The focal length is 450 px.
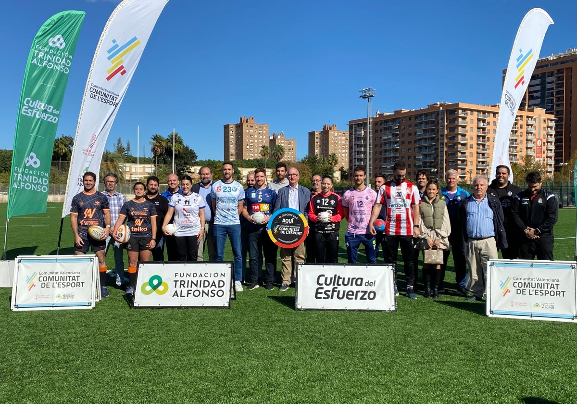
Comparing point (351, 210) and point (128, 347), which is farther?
point (351, 210)

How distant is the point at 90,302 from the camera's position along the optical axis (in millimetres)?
6051

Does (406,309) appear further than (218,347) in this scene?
Yes

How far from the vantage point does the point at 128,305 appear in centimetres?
624

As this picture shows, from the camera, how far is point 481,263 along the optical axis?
6.52 metres

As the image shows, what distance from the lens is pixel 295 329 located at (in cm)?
511

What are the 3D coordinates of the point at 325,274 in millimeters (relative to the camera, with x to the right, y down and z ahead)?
(490, 951, 5953)

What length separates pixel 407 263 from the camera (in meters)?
6.75

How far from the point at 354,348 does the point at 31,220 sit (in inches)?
919

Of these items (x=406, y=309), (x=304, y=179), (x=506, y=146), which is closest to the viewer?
(x=406, y=309)

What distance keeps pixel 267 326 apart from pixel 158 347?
1272 mm

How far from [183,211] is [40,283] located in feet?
6.96

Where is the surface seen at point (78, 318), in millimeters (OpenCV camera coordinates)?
(-2604, 1437, 5609)

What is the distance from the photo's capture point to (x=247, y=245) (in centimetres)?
754

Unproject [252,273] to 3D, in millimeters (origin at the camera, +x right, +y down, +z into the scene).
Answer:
(-589, 1158, 7352)

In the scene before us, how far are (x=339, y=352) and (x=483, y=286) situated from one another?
10.8 feet

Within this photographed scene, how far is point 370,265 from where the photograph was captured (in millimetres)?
5949

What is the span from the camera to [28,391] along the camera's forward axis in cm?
347

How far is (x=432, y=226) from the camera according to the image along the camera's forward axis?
671 cm

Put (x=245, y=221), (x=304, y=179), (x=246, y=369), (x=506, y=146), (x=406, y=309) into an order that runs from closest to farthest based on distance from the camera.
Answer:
1. (x=246, y=369)
2. (x=406, y=309)
3. (x=245, y=221)
4. (x=506, y=146)
5. (x=304, y=179)

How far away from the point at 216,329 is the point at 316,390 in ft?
6.22

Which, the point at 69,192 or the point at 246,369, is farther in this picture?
the point at 69,192

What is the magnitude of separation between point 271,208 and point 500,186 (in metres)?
3.67
